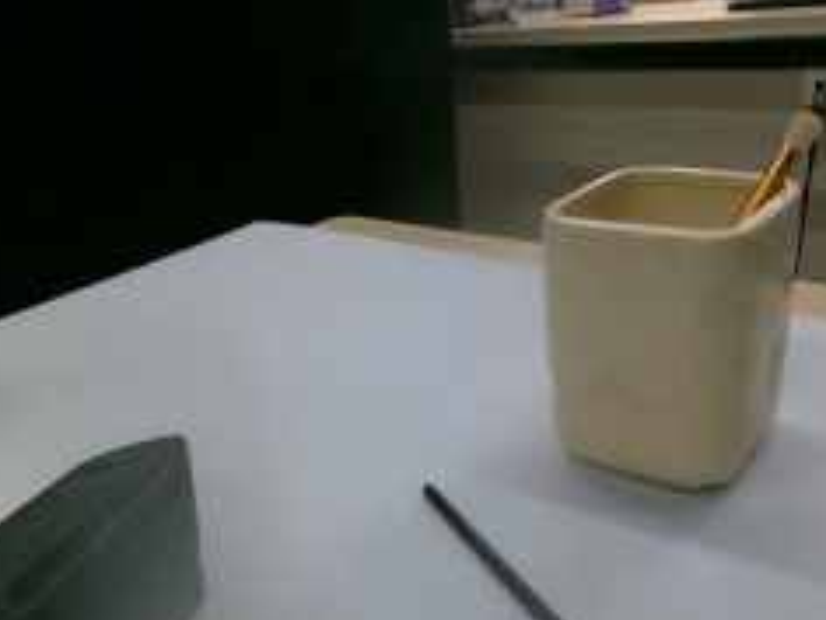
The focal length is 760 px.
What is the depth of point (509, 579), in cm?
27.2
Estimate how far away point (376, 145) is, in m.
1.488
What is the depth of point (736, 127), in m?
1.441
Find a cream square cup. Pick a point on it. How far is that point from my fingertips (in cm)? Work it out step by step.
Where the fingertips would meet: pixel (548, 468), depth ≈ 11.2 cm
Cream square cup: pixel (666, 281), depth ≈ 26.1 cm
Ahead = object depth - fingertip depth = 26.1 - 11.2 = 14.9 cm
Right of the fingertips ≈ 5.3 cm
Down from the fingertips ≈ -5.3 cm
Total distance = sqrt(ahead^2 + right^2 + down^2) = sqrt(14.9^2 + 5.3^2 + (-5.3)^2) = 16.7 cm
